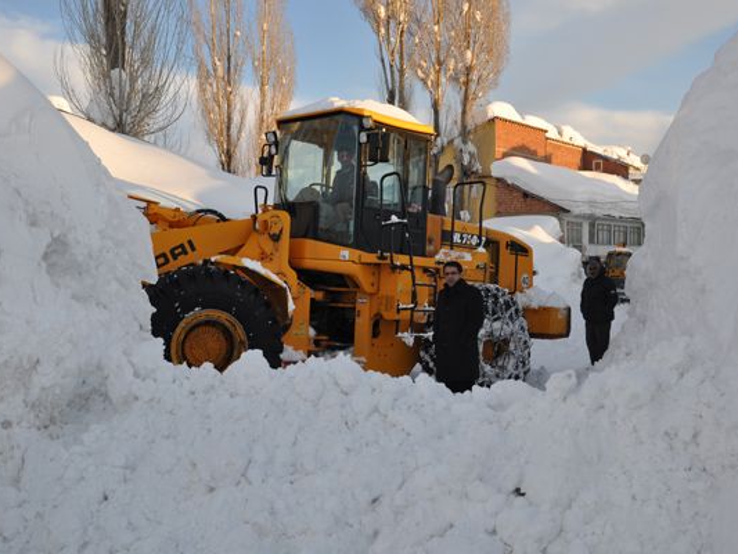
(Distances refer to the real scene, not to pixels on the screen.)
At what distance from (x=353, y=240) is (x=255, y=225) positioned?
0.92 meters

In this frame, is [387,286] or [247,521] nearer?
[247,521]

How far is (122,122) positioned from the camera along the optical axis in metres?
17.8

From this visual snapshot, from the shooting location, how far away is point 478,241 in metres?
7.64

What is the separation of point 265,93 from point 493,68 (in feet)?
26.1

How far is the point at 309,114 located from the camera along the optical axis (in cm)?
638

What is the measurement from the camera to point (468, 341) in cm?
484

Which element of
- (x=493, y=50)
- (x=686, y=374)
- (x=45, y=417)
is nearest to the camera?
(x=686, y=374)

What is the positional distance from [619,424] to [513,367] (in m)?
4.15

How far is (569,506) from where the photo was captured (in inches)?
97.7

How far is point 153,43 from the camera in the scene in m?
17.1

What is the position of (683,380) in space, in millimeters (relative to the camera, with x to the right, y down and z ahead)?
(1225, 402, 2546)

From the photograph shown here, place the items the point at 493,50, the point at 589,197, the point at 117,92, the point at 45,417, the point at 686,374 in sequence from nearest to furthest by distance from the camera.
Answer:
1. the point at 686,374
2. the point at 45,417
3. the point at 117,92
4. the point at 493,50
5. the point at 589,197

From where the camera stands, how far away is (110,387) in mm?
3175

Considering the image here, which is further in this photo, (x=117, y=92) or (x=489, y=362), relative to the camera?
(x=117, y=92)

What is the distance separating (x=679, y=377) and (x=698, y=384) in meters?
0.10

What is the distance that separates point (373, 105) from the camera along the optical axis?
20.9 ft

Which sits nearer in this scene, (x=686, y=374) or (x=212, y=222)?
(x=686, y=374)

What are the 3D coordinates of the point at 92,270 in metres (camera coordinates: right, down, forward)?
(-1.46, -0.03, 3.47)

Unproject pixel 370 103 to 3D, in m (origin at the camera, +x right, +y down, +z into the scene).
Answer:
(0.01, -1.69, 6.39)

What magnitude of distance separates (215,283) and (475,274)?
3496 millimetres

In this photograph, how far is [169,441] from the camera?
2968 millimetres

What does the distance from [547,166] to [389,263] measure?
2549 centimetres
